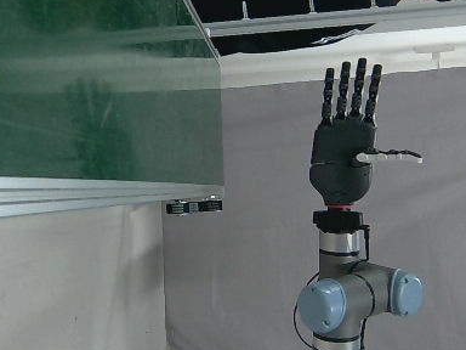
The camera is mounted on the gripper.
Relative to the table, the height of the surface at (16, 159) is 0.0 cm.
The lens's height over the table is 12.3 cm.
